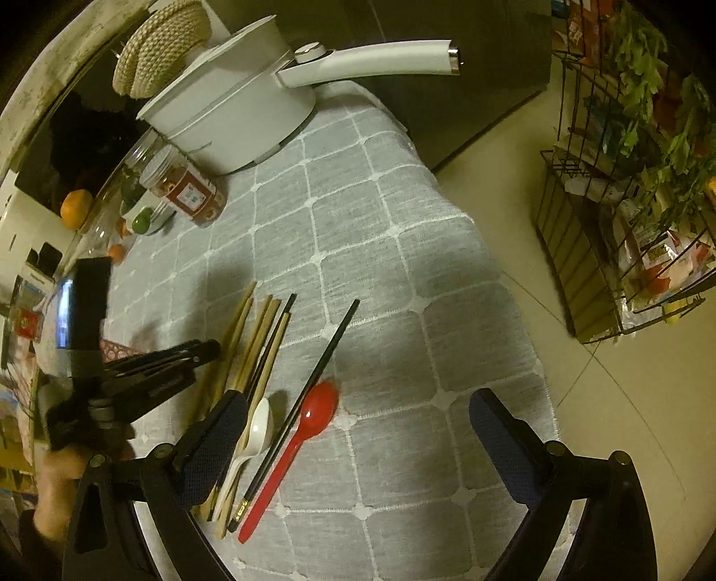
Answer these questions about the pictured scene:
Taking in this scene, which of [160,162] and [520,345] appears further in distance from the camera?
[160,162]

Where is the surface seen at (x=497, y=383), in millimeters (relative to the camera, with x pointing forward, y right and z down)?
(163, 91, 46)

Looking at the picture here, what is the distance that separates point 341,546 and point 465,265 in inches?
9.36

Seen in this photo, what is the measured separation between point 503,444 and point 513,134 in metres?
0.856

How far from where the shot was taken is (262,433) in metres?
0.186

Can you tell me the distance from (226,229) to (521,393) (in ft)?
1.131

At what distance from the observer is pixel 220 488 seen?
0.637ft

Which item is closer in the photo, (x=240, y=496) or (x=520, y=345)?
(x=520, y=345)

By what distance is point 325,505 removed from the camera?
0.170 metres

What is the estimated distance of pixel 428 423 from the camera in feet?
0.556

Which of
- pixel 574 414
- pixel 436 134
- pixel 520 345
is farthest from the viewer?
pixel 436 134

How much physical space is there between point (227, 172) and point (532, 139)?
0.788 m

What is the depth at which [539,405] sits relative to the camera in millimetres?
148

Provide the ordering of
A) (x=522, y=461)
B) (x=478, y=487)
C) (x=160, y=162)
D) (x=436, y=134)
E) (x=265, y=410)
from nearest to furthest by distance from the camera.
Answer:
(x=522, y=461) < (x=478, y=487) < (x=265, y=410) < (x=160, y=162) < (x=436, y=134)

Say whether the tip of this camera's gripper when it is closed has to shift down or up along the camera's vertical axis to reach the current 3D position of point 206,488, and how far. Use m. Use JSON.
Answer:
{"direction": "down", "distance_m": 0.021}

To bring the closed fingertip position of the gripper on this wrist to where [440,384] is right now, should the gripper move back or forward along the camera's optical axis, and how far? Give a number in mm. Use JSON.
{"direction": "forward", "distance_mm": 46}

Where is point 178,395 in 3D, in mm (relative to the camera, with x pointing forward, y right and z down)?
(248, -201, 90)

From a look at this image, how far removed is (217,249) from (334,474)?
27.5 cm

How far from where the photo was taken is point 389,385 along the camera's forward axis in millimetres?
187

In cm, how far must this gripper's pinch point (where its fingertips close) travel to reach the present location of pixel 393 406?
6.2

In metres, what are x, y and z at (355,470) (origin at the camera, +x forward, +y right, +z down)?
(0.174, -0.003, 0.111)

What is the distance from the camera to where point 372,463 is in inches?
6.76

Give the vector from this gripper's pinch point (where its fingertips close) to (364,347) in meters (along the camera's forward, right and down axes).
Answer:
(0.073, 0.002, -0.012)

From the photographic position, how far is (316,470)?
182 mm

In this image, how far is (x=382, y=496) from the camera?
161mm

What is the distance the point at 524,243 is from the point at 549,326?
0.183 meters

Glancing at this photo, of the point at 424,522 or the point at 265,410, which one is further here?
the point at 265,410
